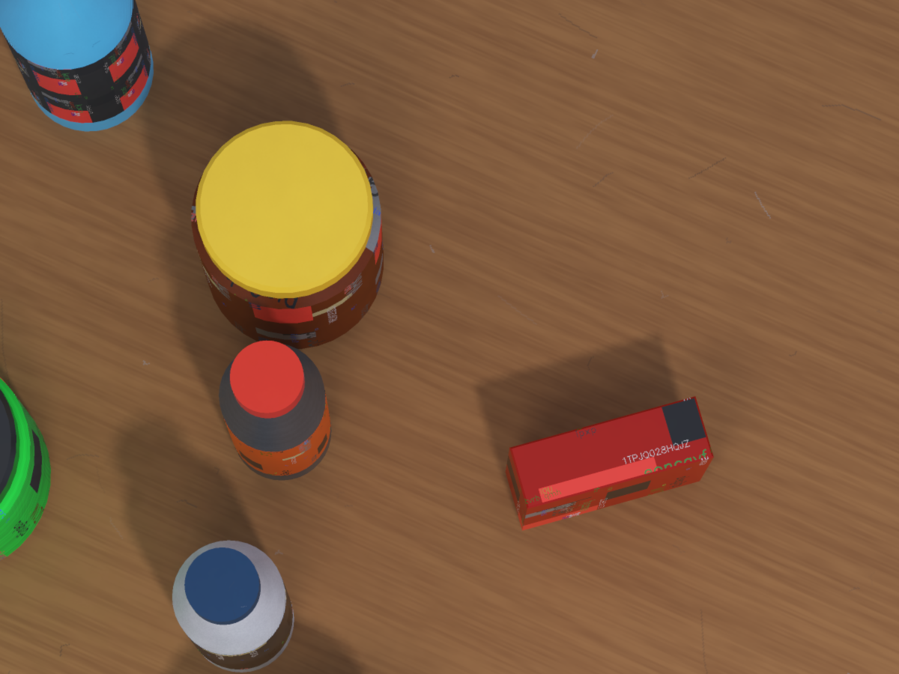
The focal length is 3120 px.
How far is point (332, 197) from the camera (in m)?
1.306
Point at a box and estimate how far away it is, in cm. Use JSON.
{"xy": [608, 463], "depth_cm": 132.9}
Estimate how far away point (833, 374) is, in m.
1.410
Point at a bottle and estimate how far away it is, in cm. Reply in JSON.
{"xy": [276, 410], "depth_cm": 126.6}
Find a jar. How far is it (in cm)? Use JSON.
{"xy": [289, 234], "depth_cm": 130.3}
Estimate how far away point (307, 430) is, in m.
1.305
